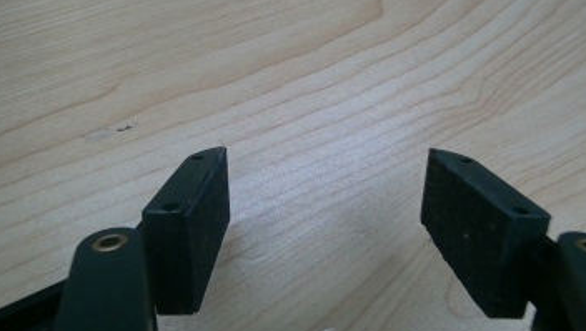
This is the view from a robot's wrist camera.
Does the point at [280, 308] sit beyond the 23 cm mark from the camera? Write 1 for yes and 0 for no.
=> 0
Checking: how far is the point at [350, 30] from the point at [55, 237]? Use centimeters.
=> 14.2 cm
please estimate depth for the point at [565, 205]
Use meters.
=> 0.129 m
